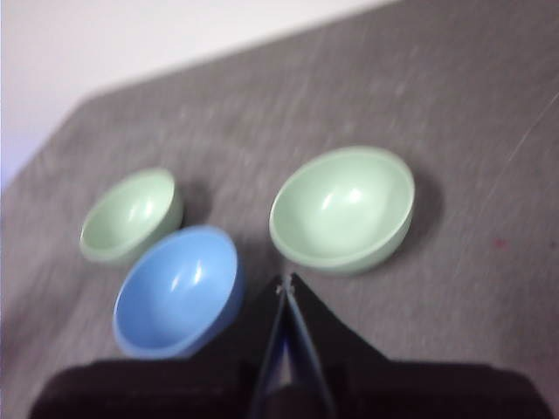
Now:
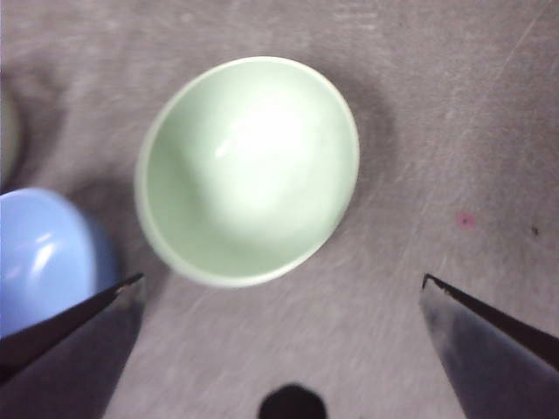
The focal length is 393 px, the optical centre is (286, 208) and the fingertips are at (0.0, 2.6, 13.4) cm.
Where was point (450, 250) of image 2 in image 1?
[490, 262]
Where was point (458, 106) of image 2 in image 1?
[484, 179]
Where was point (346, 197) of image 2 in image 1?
[405, 223]
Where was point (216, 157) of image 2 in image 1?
[316, 215]
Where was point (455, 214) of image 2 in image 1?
[491, 240]
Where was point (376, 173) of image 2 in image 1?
[430, 221]
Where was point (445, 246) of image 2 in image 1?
[487, 260]
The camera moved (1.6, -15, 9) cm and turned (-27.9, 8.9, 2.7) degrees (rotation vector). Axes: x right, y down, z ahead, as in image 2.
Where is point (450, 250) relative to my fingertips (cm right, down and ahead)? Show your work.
In image 1: (490, 262)
Lens distortion: small
With the camera's turn undone = (490, 262) rotated by (27.9, -8.9, -2.7) degrees = (424, 58)
Parallax in y = 58 − 250 = -192 px
Pixels from centre = 58 − 208 = -150 px
Depth = (focal length × move down − pixels from centre × move ahead) / parallax = (393 × (-15) − (-150) × 9) / (-192) = (-5895 − (-1350)) / (-192) = -4545 / (-192) = 23.7 cm
Right of the camera = (x − centre x) × depth / focal length = (450 − 286) × 23.7 / 393 = 9.9 cm
Down from the camera = (y − centre y) × depth / focal length = (250 − 208) × 23.7 / 393 = 2.5 cm
From the fingertips = (right, down, depth) − fingertips = (9.9, 2.5, 23.7) − (0.0, 2.6, 13.4) = (9.9, -0.1, 10.3) cm
Between the fingers? no
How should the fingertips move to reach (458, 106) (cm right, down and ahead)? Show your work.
In image 1: (484, 179)
Lens distortion: small
With the camera's turn undone = (484, 179) rotated by (27.9, -8.9, -2.7) degrees = (432, -39)
Parallax in y = -39 − 106 = -145 px
Pixels from centre = -39 − 208 = -247 px
Depth = (focal length × move down − pixels from centre × move ahead) / parallax = (393 × (-15) − (-247) × 9) / (-145) = (-5895 − (-2223)) / (-145) = -3672 / (-145) = 25.3 cm
Right of the camera = (x − centre x) × depth / focal length = (458 − 286) × 25.3 / 393 = 11.1 cm
Down from the camera = (y − centre y) × depth / focal length = (106 − 208) × 25.3 / 393 = -6.6 cm
From the fingertips = (right, down, depth) − fingertips = (11.1, -6.6, 25.3) − (0.0, 2.6, 13.4) = (11.1, -9.2, 11.9) cm
Between the fingers? no
